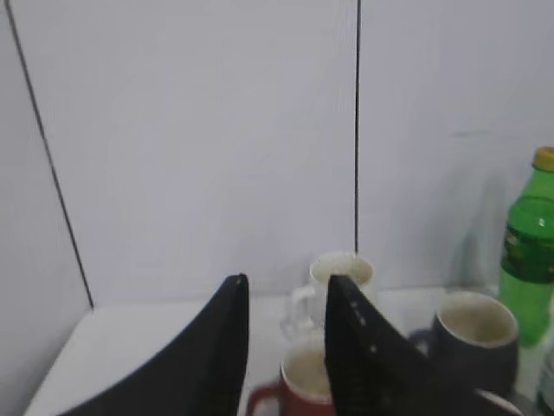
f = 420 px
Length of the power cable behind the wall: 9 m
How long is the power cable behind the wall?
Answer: The power cable behind the wall is 9 m long.
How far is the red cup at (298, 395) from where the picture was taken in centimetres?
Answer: 37.4
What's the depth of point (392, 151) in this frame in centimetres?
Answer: 54.0
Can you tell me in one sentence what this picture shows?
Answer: A dark two-fingered gripper reaches toward a few mugs and a green bottle standing on a white surface in front of plain white panels.
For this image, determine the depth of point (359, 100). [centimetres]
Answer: 51.4
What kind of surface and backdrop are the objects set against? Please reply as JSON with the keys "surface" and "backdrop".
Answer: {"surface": "plain white", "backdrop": "white panels"}
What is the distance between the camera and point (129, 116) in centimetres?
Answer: 52.0
